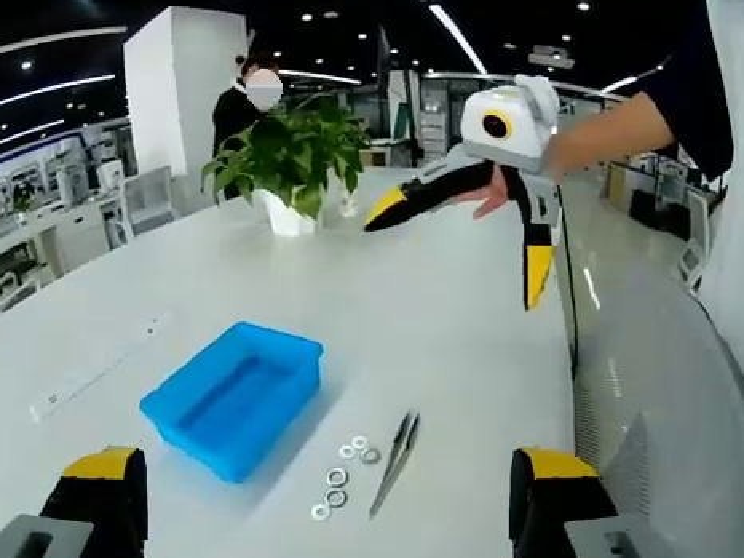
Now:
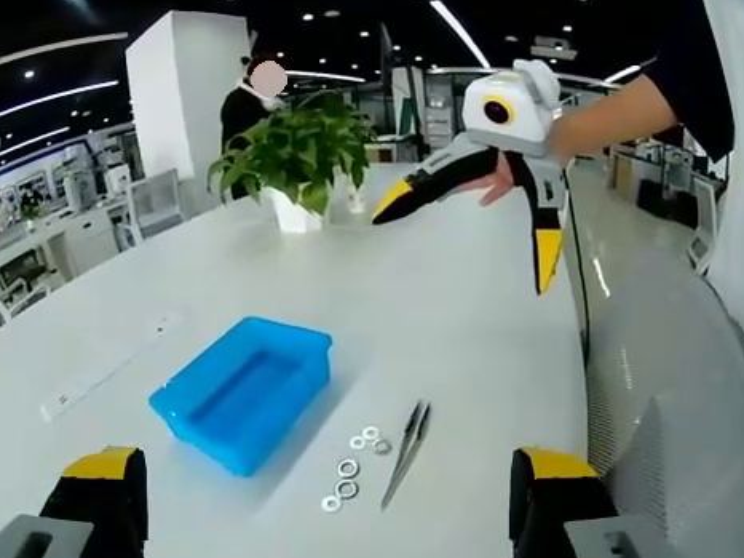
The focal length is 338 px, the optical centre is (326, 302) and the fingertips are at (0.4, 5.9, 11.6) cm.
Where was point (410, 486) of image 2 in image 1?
[399, 494]
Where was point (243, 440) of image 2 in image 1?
[233, 447]
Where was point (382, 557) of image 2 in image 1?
out of view
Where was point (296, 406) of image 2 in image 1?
[286, 414]
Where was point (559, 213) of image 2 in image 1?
[552, 229]
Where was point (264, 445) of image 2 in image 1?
[255, 452]
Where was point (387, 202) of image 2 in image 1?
[380, 209]
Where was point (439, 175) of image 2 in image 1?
[434, 185]
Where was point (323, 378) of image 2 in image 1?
[313, 385]
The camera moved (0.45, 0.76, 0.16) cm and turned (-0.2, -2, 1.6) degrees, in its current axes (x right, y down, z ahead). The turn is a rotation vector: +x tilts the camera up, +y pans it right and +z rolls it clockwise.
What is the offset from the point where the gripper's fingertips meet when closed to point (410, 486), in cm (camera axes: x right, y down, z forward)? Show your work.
Match in image 1: (399, 494)
Lens distortion: too large to triangulate
Depth by eye ≈ 23.9 cm
Right of the camera ≈ 6.9 cm
Down from the camera ≈ 14.9 cm
Offset = (right, down, depth) - fingertips = (6.9, 14.9, 23.9) - (0.4, 5.9, 11.6) = (6.5, 9.0, 12.3) cm
Is that point where the fingertips would close? no
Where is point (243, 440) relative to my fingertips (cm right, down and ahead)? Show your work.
Match in image 1: (233, 447)
Lens distortion: too large to triangulate
Depth by eye ≈ 24.6 cm
Right of the camera ≈ -6.6 cm
Down from the camera ≈ 10.9 cm
Offset = (right, down, depth) - fingertips = (-6.6, 10.9, 24.6) - (0.4, 5.9, 11.6) = (-7.0, 5.0, 13.0) cm
Is that point where the fingertips would close? no
